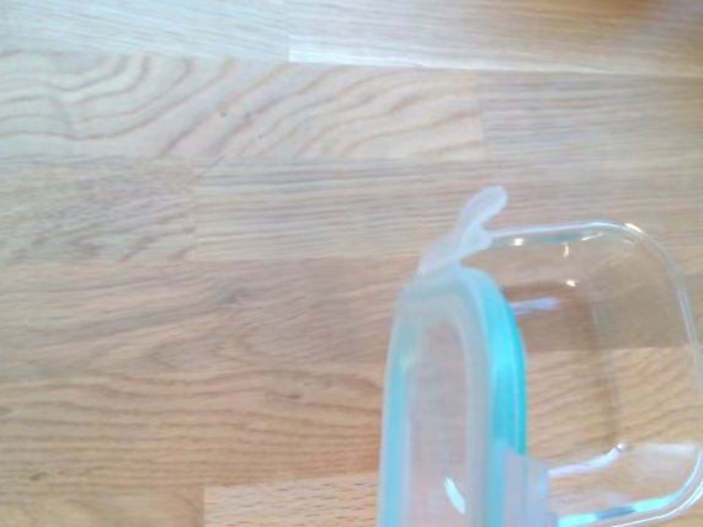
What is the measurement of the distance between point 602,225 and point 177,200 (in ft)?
0.721

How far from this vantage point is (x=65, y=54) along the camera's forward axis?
1.139 ft

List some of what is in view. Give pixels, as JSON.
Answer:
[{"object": "lid", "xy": [454, 443]}, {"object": "glass dish", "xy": [614, 370]}]

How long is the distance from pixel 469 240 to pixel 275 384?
12.1cm

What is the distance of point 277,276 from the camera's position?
347mm

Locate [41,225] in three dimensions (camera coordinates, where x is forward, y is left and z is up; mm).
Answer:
(328, 136, 16)

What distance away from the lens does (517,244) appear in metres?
0.378

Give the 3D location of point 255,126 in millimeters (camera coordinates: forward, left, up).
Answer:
(361, 47, 67)

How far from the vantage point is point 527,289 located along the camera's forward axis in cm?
37.4

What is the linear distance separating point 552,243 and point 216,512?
21.1 centimetres

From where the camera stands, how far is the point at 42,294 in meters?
0.321

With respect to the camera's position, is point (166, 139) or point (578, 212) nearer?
point (166, 139)

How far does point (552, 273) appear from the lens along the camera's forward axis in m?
0.378

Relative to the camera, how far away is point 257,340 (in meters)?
0.338

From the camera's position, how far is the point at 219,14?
370 mm

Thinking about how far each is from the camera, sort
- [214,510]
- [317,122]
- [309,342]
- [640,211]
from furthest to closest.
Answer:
[640,211]
[317,122]
[309,342]
[214,510]

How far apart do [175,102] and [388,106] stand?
0.347 ft

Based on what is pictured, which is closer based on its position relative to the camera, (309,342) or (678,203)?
(309,342)
